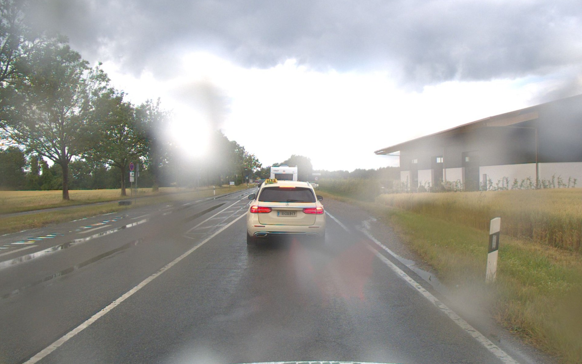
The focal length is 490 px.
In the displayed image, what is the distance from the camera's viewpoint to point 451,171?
70.8 meters

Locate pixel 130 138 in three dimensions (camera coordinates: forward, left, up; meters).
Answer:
(51.48, 16.70, 4.34)

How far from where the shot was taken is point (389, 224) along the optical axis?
1696 cm

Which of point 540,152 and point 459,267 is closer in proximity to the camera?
point 459,267

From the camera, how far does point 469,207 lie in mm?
19124

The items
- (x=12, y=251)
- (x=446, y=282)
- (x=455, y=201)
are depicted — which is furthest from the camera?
(x=455, y=201)

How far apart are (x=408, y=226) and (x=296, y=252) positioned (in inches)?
232

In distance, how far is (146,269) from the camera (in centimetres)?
840

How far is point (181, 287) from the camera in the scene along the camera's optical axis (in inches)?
277

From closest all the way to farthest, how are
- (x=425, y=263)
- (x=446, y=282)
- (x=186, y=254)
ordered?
(x=446, y=282) → (x=425, y=263) → (x=186, y=254)

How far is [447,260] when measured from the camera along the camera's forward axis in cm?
845

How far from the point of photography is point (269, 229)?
10.5m

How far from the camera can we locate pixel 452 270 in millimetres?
7890

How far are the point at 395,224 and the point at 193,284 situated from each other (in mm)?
10798

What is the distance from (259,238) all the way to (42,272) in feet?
13.8

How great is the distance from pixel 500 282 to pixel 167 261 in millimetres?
5862

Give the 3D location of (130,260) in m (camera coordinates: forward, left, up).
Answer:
(9.45, 3.06, -1.43)

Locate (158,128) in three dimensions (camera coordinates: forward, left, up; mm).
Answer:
(53779, 14465, 5541)

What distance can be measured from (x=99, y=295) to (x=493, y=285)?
521 centimetres

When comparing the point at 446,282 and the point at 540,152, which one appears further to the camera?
the point at 540,152

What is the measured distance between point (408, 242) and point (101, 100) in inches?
1234

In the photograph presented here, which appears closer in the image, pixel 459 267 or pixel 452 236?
pixel 459 267

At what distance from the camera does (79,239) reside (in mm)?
14170
